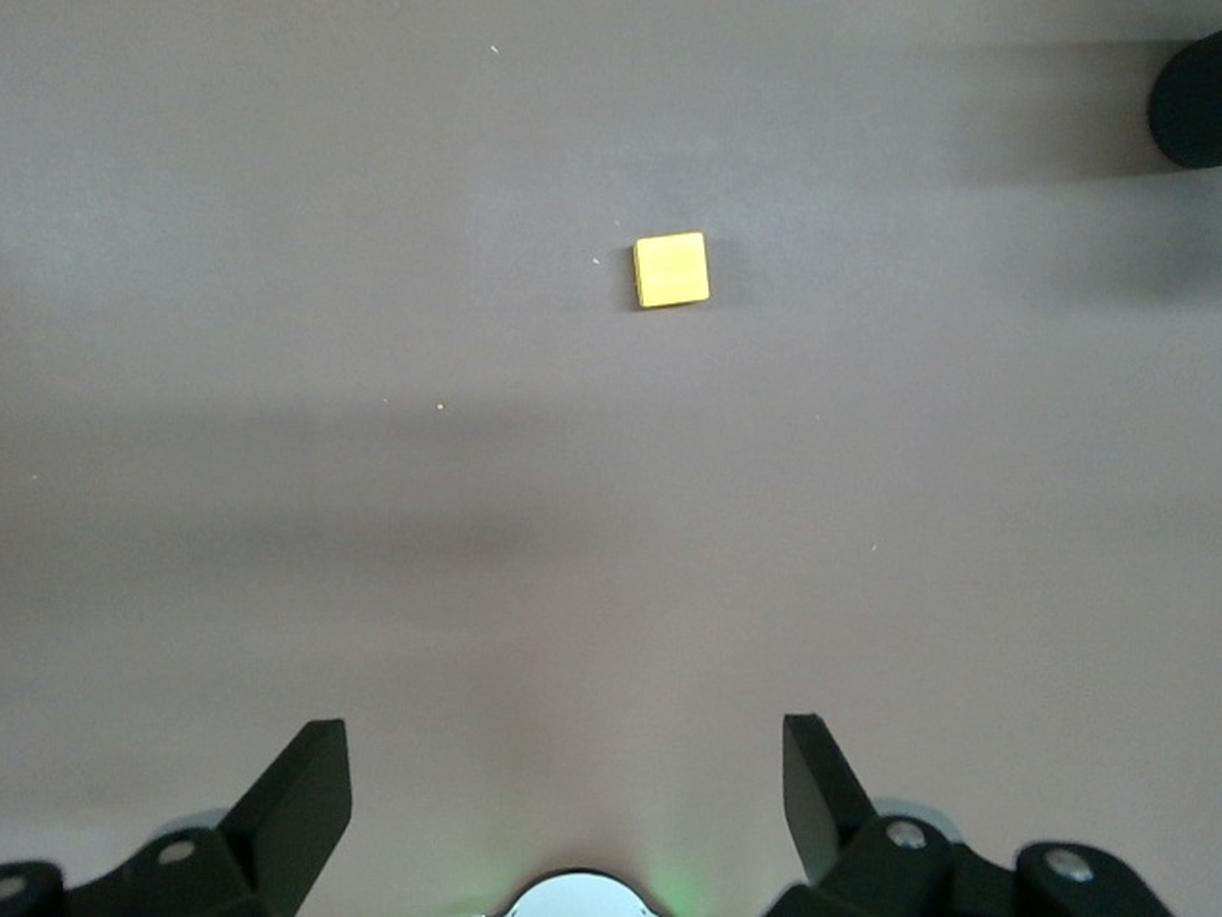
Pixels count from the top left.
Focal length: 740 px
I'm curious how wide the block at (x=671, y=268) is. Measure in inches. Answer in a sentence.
The span of the block at (x=671, y=268) from edge to edge is 2.1 in.

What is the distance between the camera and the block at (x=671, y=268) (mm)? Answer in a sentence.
Relative to the camera, the block at (x=671, y=268) sits at a depth of 550 mm.

